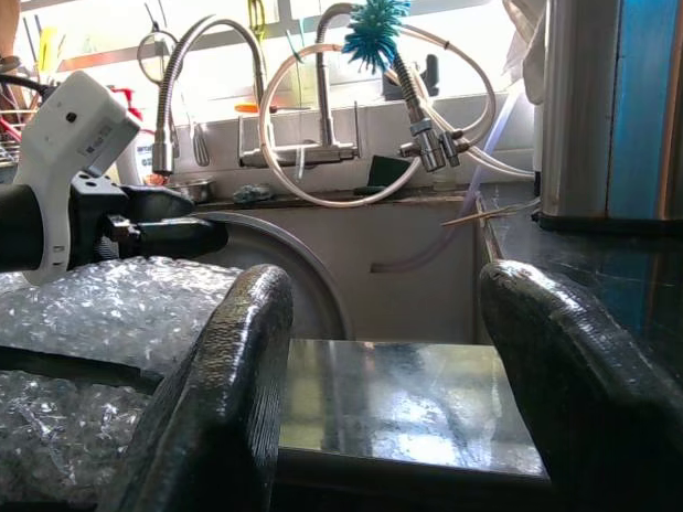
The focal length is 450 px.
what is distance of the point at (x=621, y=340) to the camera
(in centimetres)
About 6.4 centimetres.
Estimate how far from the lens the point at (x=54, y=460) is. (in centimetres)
About 16.6 centimetres.
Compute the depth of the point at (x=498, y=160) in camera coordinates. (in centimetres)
About 60.1 centimetres.
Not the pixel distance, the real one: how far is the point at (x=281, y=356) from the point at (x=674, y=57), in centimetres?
About 37.1 centimetres.
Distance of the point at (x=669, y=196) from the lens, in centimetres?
About 33.2 centimetres.
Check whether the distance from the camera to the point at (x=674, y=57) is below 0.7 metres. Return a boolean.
True
